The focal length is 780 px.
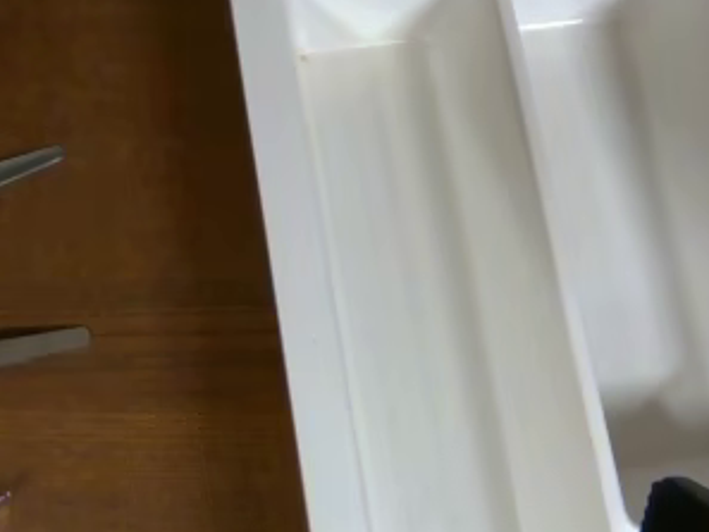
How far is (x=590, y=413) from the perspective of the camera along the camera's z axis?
9.81 inches

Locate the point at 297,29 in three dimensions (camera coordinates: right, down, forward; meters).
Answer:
(-0.022, -0.089, 0.290)

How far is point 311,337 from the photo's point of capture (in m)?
0.239

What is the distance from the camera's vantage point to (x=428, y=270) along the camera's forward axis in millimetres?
299

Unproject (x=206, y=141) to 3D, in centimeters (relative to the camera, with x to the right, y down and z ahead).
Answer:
(-5.8, -4.8, 29.6)

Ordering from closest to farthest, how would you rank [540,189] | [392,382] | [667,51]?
1. [540,189]
2. [392,382]
3. [667,51]

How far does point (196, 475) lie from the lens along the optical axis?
0.273m

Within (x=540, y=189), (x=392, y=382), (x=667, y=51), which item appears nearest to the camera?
(x=540, y=189)

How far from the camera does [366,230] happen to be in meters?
0.298

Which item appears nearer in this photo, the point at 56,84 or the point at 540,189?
the point at 540,189

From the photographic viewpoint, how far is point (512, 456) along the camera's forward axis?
0.289 m

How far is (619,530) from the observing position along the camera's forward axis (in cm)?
24.3

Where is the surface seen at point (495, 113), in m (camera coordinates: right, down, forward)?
(0.050, -0.056, 0.286)

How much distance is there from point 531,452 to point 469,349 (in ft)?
0.138

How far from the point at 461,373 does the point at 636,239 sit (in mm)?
88

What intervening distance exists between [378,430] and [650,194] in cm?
14.2

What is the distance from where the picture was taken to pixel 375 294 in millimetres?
294

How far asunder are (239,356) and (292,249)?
0.195 feet

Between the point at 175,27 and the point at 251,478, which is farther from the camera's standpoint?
the point at 175,27

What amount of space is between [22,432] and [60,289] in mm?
53

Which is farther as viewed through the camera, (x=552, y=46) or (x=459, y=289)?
(x=552, y=46)

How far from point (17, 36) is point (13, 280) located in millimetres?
98

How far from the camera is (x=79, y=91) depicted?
0.958 feet
